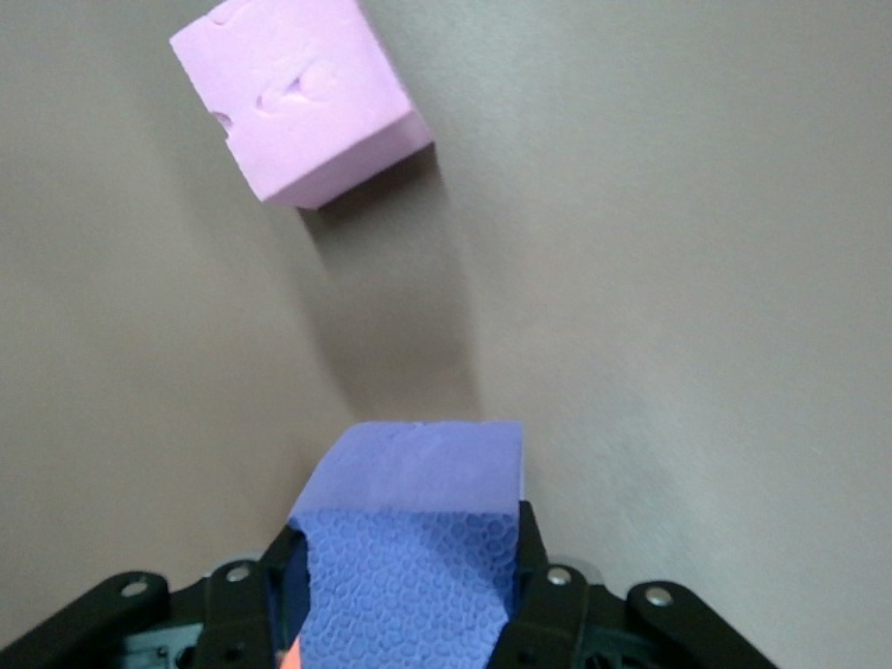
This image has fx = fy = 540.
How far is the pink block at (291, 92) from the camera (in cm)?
18.3
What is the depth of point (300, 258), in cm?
24.9
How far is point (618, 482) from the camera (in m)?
0.256
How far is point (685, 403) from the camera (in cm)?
24.5
